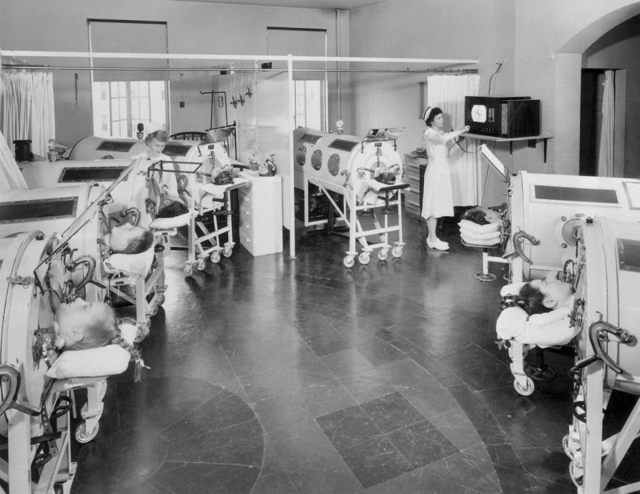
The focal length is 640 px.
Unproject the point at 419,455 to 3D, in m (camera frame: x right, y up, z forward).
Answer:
(0.52, -1.10, 3.36)

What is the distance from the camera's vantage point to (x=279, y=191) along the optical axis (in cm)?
713

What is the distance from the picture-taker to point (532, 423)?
3652 millimetres

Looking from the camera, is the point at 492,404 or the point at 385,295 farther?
the point at 385,295

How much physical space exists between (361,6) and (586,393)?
31.8 ft

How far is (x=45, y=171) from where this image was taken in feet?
16.8

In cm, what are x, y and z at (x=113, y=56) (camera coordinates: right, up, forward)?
(-176, 162, 543)

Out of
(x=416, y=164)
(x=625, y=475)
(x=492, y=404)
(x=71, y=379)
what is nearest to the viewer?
(x=71, y=379)

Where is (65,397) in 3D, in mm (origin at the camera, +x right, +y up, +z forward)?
(-1303, -769, 3266)

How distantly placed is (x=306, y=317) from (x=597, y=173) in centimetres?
518

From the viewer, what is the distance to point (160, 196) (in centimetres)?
538

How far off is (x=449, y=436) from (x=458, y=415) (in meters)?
0.25

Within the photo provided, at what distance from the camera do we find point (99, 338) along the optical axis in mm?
2682

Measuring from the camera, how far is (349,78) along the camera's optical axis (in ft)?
38.9

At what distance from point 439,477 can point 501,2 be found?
6.47 meters

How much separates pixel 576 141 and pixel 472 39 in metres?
2.01

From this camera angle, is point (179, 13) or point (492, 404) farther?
point (179, 13)

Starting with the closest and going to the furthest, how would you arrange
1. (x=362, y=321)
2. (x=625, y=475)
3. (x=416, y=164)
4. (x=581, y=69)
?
(x=625, y=475) < (x=362, y=321) < (x=581, y=69) < (x=416, y=164)

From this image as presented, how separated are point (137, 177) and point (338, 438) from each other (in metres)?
2.28

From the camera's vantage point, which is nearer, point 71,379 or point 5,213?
point 71,379

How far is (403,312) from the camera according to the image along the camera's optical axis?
5.42 m

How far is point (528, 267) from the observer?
3912 mm

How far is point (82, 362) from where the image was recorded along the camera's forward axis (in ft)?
8.38
